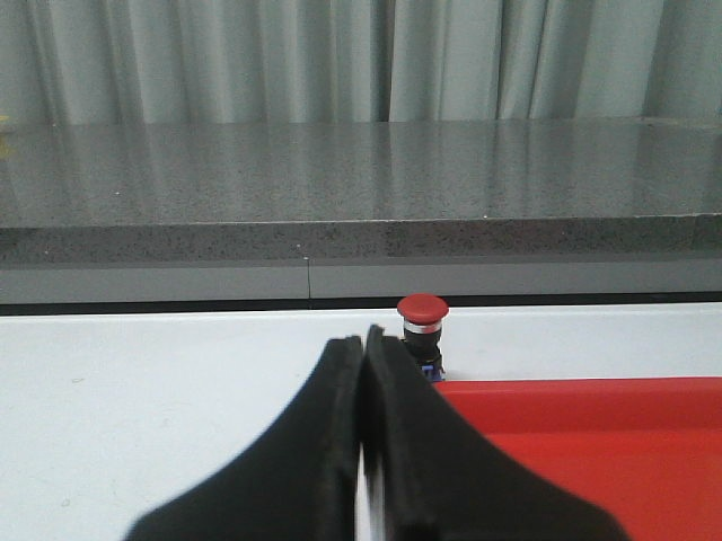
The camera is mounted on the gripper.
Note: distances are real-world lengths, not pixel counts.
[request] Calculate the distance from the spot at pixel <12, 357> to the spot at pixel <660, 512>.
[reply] I get 52.3 cm.
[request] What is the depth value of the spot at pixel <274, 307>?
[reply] 59.7 cm or so.
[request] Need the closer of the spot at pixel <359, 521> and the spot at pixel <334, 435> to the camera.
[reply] The spot at pixel <334, 435> is closer.
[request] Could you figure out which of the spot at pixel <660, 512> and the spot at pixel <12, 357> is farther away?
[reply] Probably the spot at pixel <12, 357>.
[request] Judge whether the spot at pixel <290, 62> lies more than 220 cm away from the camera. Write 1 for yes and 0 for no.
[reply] 0
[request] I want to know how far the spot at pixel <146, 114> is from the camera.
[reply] It's 107.8 cm away.
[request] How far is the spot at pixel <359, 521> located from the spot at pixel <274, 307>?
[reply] Around 35.1 cm.
